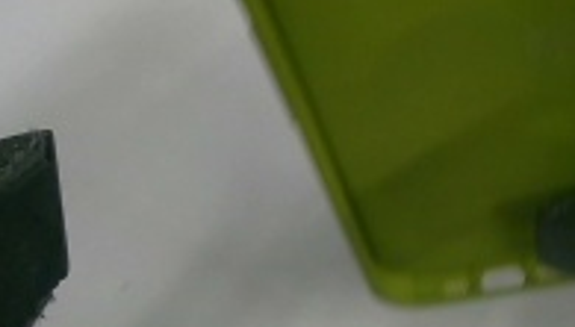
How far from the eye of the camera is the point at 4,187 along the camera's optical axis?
0.249 ft

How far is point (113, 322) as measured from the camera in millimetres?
213

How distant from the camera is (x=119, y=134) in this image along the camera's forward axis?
24.2cm

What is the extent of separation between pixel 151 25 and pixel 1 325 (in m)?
0.207

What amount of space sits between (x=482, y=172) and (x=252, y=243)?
0.321 ft

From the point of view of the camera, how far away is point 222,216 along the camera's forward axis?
0.772ft

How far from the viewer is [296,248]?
0.235m

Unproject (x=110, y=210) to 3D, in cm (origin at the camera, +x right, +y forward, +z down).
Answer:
(-6.1, 22.9, 1.6)

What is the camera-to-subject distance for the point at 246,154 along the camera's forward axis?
248 mm

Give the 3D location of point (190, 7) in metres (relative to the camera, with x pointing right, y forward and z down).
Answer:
(-0.042, 0.274, -0.068)

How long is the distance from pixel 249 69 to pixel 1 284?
0.650 ft

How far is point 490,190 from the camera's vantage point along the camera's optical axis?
166mm

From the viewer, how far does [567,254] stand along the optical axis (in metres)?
0.158

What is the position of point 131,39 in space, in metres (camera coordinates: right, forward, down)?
(-0.064, 0.262, -0.051)

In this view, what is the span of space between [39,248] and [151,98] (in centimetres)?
17.3

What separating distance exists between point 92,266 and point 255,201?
0.060 metres

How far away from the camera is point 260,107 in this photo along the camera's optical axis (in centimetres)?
25.9
